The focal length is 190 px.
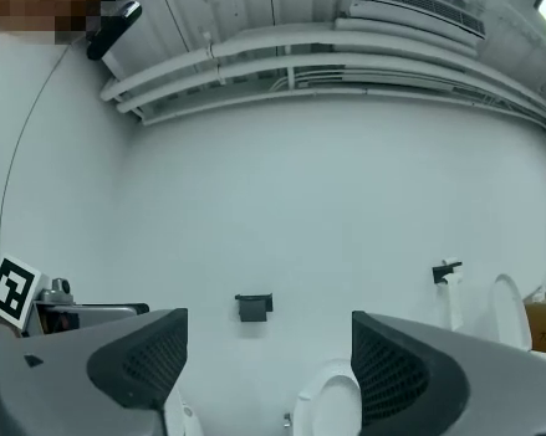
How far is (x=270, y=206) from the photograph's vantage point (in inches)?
43.47

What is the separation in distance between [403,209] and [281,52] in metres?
1.31

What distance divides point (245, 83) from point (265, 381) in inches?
87.23

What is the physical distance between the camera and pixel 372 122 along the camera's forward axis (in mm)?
1260

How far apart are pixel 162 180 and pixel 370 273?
1486 millimetres

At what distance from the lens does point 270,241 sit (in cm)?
103.8

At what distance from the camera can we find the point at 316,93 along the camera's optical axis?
129.3 cm

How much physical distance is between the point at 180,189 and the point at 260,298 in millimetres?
889

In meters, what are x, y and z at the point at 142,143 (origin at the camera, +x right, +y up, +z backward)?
(-1.151, 0.672, -1.396)

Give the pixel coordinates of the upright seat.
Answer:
(323, 419)

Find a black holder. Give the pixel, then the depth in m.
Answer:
(254, 306), 0.834 m

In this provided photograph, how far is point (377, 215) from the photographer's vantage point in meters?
1.04

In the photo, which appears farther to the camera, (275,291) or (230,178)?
(230,178)

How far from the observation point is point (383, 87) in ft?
4.13

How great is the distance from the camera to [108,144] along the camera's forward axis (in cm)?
117.9

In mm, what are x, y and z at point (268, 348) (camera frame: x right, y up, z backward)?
(-20, -677, -856)

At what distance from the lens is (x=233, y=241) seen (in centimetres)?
105.3

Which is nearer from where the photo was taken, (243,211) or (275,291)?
(275,291)

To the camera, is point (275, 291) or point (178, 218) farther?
point (178, 218)
